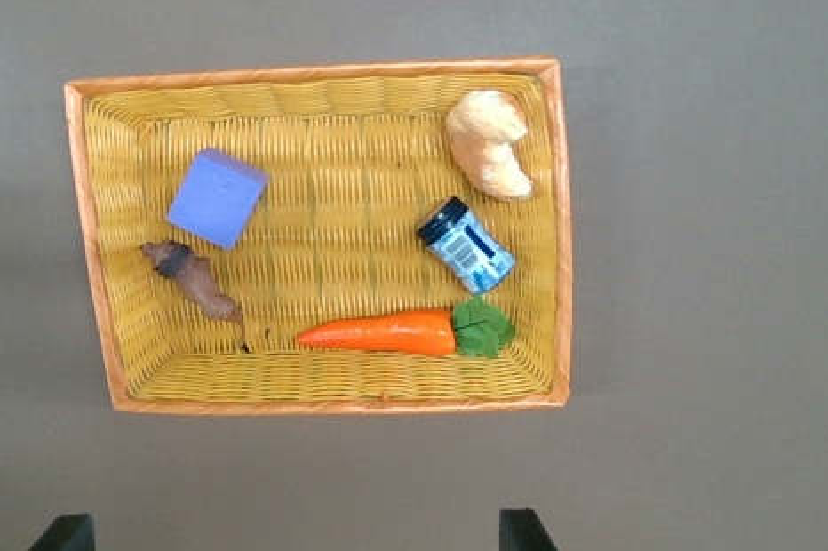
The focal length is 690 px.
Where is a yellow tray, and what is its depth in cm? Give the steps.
Location: (315, 73)
Edges: (85, 251), (571, 232)
Apparent size = √((571 − 85)² + (251 − 232)²) = 486 px
Actual size ≈ 39.3 cm
Depth = focal length × actual size ÷ apparent size = 690 × 39.3 ÷ 486 = 55.8 cm
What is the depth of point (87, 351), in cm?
65.2
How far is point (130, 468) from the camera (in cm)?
67.0
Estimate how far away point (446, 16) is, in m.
0.578
